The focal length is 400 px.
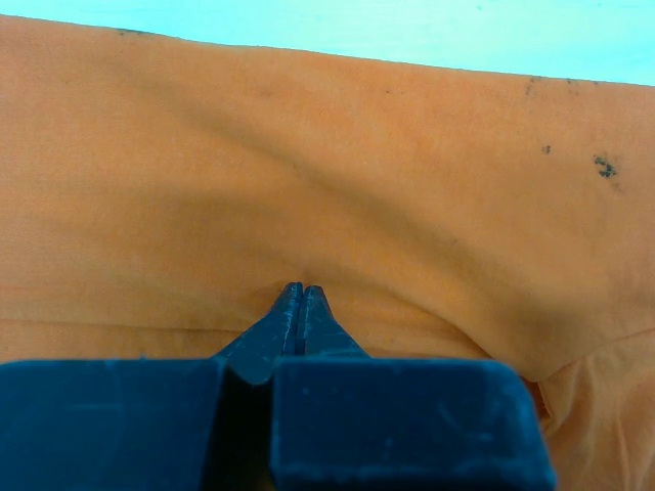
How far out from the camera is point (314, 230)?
0.520ft

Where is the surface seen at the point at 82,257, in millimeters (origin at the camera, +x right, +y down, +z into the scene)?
(-88, 3, 147)

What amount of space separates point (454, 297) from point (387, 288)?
0.029 m

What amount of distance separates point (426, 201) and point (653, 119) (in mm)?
105

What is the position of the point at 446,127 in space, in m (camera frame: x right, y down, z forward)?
(0.052, -0.050, 0.163)

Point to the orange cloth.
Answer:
[307,154]

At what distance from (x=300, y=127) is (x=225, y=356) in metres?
0.101

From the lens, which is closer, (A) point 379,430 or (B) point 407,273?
(A) point 379,430

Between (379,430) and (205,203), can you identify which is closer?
(379,430)

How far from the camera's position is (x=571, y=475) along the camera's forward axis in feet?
0.565

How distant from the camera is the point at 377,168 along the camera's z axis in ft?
0.515

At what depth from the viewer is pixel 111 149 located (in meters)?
0.152

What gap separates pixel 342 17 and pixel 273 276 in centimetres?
10.5

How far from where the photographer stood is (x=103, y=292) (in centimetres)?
15.1

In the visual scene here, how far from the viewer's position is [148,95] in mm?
155

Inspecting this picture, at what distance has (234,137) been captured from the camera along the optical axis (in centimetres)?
15.6

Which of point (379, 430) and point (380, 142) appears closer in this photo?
point (379, 430)

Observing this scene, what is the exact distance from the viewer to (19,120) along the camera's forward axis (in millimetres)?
151
